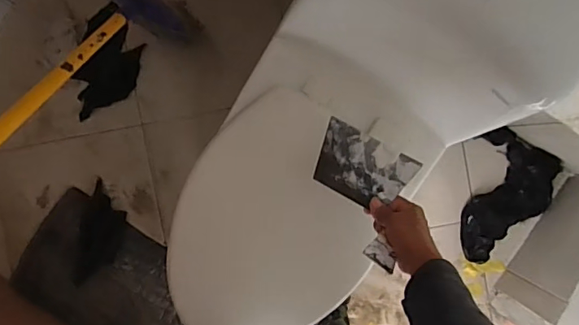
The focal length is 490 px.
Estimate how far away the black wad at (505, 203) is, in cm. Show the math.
Edge pixels: (507, 126), (480, 263)
True span across the view ≈ 36.5 cm
Apparent span = sqrt((507 - 480)^2 + (263 - 126)^2) = 140 px
Depth = focal length * true span / apparent span = 490 * 36.5 / 140 = 127.8 cm
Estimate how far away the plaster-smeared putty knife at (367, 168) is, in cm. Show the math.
Edge pixels: (329, 119), (421, 168)
True span across the view ≈ 15.7 cm
Apparent span = sqrt((421 - 329)^2 + (168 - 119)^2) = 104 px
Depth = focal length * true span / apparent span = 490 * 15.7 / 104 = 74.0 cm
